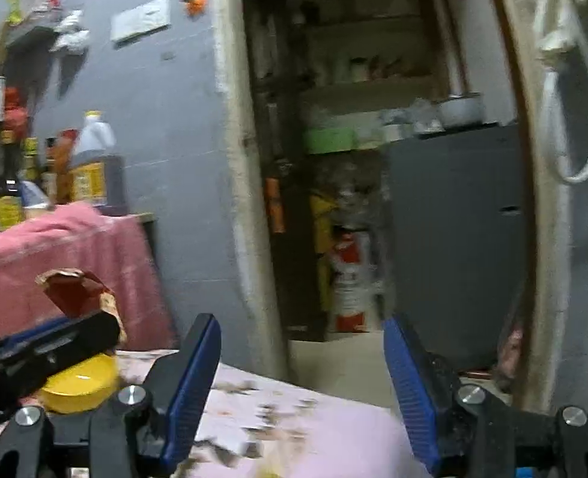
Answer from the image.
> Find the distance between the point at column 72, row 81 and the camera.
A) 18.0 centimetres
B) 83.8 centimetres
C) 38.9 centimetres
B
> Please report the distance between the lens and the point at column 394, row 17.
A) 93.6 centimetres
B) 177.7 centimetres
B
> Range to the point at column 70, row 35?
A) 77.4 centimetres
B) 48.6 centimetres
A
